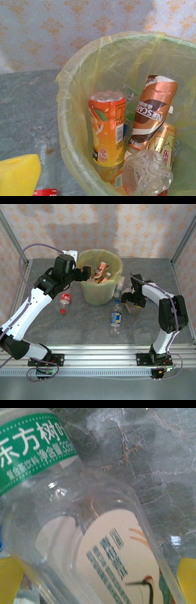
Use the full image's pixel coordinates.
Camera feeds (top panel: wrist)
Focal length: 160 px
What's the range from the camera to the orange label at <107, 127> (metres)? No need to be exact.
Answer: 0.26m.
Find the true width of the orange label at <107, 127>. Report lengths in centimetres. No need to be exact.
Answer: 5cm.
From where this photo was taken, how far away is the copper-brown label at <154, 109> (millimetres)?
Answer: 269mm.
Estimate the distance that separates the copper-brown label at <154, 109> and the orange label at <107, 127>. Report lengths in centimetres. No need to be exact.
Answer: 8cm.
